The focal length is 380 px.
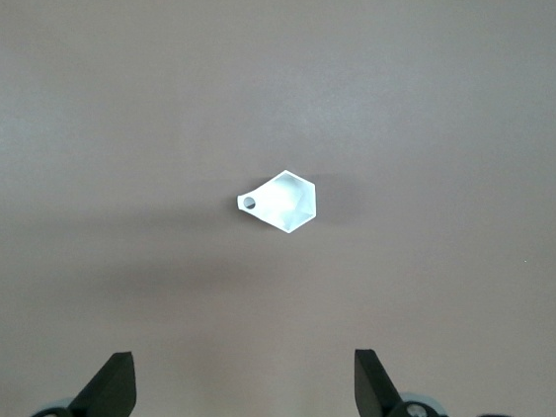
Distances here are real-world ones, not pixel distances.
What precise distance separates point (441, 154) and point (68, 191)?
609mm

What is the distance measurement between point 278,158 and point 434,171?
0.824ft

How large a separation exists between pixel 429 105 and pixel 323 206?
0.743 feet

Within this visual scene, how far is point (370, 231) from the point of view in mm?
633

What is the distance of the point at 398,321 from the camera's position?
25.83 inches

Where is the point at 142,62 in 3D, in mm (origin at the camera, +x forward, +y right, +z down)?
(592, -210, -226)

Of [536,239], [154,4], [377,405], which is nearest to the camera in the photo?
[377,405]

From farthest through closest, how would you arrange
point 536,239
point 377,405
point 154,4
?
1. point 536,239
2. point 154,4
3. point 377,405

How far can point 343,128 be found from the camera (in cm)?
60.8

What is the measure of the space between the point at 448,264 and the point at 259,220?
0.326 metres

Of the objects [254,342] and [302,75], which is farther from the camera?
[254,342]

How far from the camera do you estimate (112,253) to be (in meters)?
0.637

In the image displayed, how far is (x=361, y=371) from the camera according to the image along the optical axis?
0.458 ft

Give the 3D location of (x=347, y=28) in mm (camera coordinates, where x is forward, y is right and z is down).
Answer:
(583, 104, -272)

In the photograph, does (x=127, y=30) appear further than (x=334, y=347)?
No

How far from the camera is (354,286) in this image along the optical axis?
64.7 cm

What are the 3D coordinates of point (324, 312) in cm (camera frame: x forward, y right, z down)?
(65.4, 7.9, 17.9)

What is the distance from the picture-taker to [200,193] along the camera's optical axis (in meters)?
0.624

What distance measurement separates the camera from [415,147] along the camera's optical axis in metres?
0.612

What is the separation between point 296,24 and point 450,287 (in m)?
0.493

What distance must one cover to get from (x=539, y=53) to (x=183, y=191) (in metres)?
0.591

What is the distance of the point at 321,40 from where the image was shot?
1.924ft
